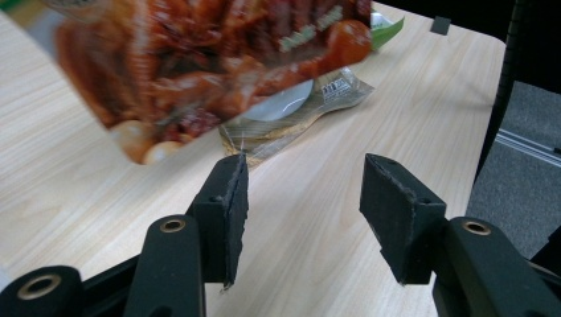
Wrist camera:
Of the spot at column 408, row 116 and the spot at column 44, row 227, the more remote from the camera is the spot at column 408, row 116.
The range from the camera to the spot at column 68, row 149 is 0.226 m.
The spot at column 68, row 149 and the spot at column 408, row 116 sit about 0.292 m from each other.
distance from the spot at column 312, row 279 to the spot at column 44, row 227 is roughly 0.176 m
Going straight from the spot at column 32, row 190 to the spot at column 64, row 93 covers 0.110 m.
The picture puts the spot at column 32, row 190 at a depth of 0.202 m.
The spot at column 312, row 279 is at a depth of 0.173 m.
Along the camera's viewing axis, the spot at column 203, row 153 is 0.229 m out.
